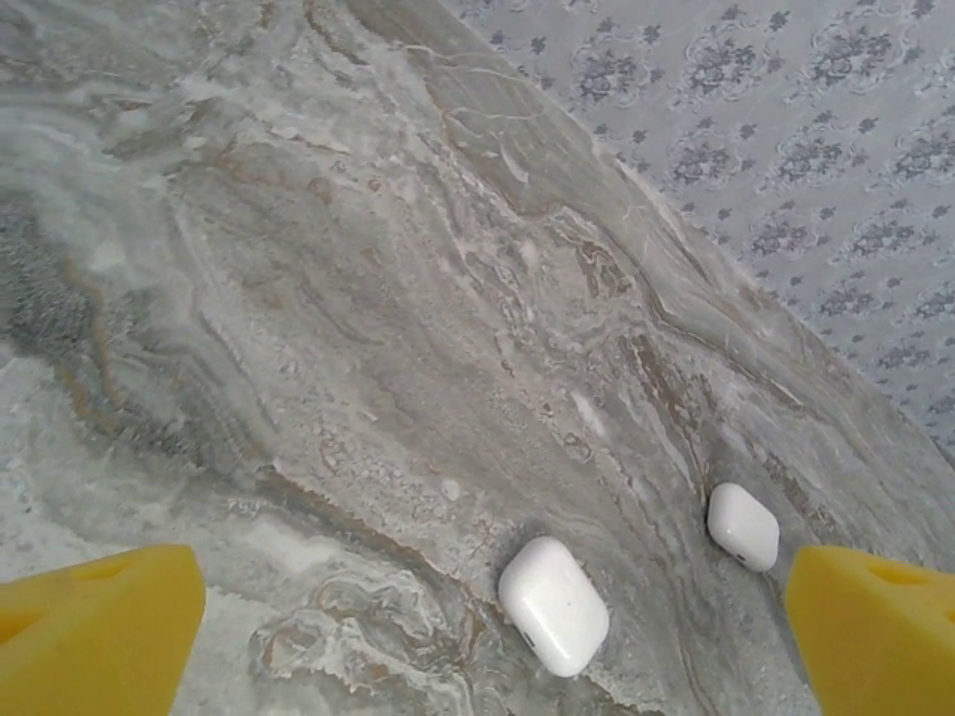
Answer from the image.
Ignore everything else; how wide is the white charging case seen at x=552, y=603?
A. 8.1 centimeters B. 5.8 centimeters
B
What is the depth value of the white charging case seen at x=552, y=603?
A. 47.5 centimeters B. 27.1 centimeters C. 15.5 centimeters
B
